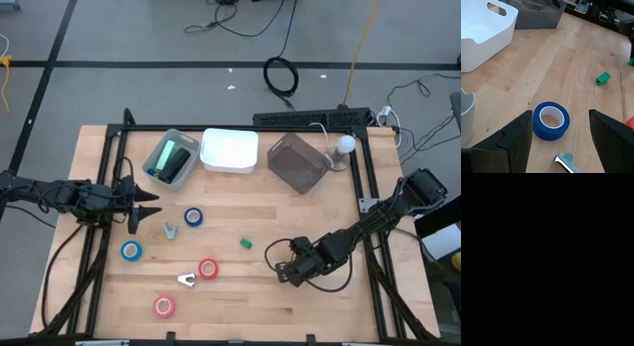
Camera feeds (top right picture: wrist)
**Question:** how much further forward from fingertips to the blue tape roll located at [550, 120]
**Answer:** 13.9 centimetres in the pointing direction.

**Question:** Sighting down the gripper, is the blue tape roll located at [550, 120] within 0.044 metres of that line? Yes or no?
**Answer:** no

